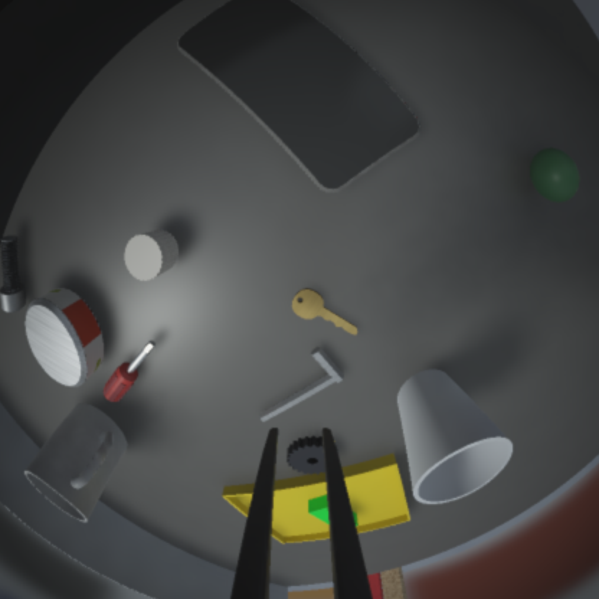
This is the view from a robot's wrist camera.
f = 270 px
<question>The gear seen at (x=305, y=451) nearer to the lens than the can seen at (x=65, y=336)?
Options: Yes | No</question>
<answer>No</answer>
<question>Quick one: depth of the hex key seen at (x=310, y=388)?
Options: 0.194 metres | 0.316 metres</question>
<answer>0.194 metres</answer>
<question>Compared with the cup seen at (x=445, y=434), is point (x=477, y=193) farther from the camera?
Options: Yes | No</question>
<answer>Yes</answer>
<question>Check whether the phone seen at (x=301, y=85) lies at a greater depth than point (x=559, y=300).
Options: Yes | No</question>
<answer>No</answer>
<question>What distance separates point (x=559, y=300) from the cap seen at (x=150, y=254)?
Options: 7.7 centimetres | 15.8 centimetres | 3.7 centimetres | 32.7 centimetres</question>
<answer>32.7 centimetres</answer>
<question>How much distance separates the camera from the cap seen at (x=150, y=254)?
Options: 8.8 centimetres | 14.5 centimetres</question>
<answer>14.5 centimetres</answer>
